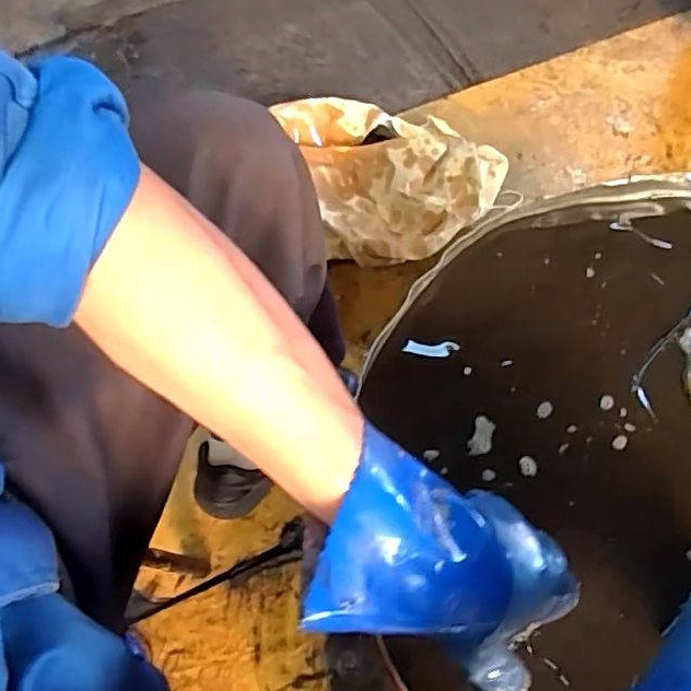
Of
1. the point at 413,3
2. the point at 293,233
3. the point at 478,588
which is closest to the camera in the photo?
the point at 478,588

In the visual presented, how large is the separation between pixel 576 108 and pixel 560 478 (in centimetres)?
103.4

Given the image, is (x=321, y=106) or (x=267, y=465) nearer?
(x=267, y=465)

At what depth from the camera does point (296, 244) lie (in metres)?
0.539

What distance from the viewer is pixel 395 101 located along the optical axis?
1332mm

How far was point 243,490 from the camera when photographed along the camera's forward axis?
83.8 cm

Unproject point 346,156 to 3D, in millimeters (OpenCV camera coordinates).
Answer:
(6, -293, 1057)

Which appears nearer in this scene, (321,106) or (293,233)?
(293,233)

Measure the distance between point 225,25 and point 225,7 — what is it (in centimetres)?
6.9

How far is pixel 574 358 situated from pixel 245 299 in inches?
12.32

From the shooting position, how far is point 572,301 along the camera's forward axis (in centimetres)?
56.0

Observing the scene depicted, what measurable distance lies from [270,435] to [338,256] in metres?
0.744

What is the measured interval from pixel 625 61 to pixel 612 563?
125.1 centimetres

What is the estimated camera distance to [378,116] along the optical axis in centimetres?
113.1

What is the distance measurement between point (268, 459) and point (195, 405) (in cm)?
4.7

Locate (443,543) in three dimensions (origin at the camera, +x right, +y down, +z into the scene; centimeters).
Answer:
(5.4, 10.8, 34.8)

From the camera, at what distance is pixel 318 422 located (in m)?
0.336

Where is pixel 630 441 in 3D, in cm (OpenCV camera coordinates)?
(22.4, 7.5, 48.9)

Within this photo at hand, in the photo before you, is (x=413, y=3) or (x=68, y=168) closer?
(x=68, y=168)

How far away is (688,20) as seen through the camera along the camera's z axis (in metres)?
1.405

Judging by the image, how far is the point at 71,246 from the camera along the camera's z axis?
0.294 meters

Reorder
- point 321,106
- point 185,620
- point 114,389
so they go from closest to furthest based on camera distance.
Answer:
point 114,389, point 185,620, point 321,106

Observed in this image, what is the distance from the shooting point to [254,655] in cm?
79.9
